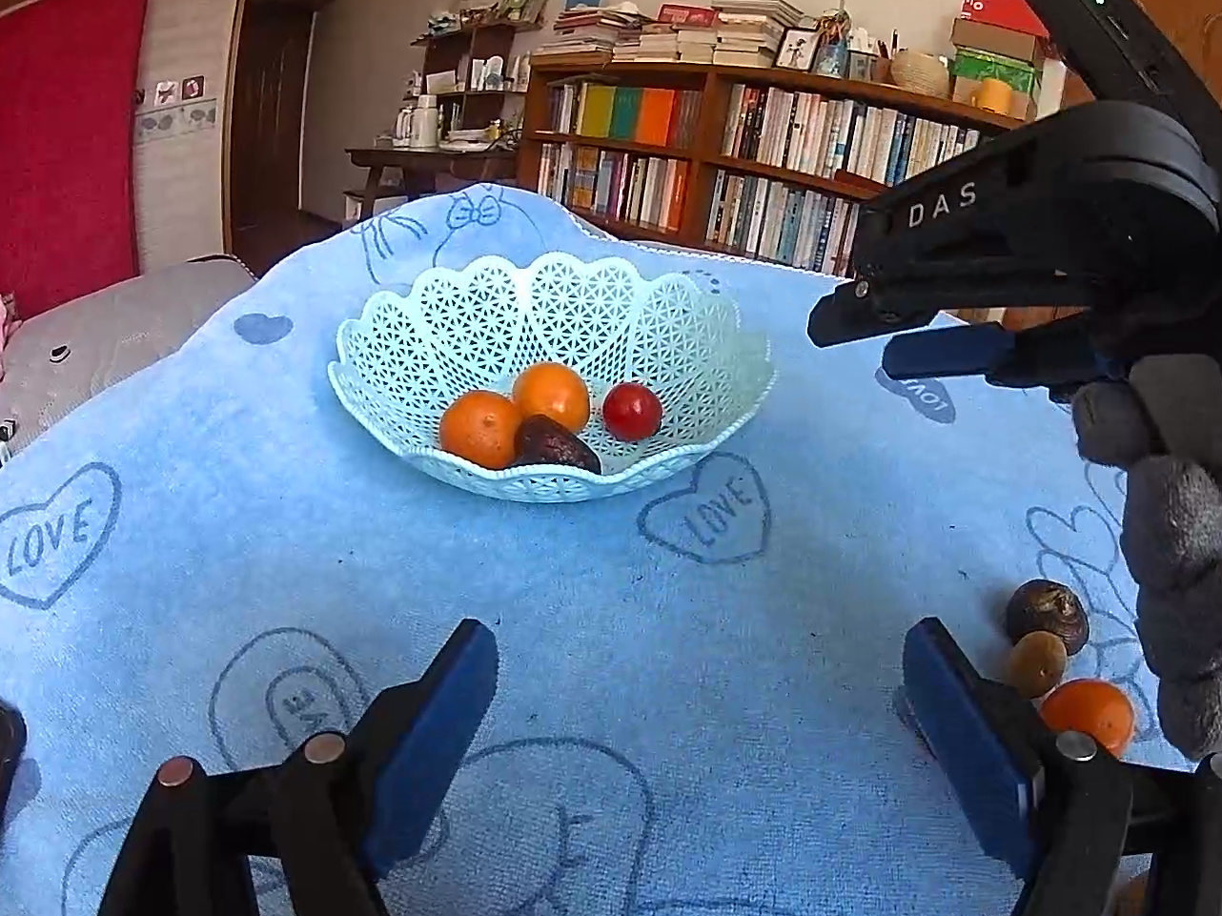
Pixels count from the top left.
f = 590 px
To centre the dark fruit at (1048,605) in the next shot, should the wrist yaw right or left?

right

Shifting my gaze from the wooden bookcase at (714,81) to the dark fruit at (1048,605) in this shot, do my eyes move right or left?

right

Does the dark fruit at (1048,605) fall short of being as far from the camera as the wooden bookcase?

yes

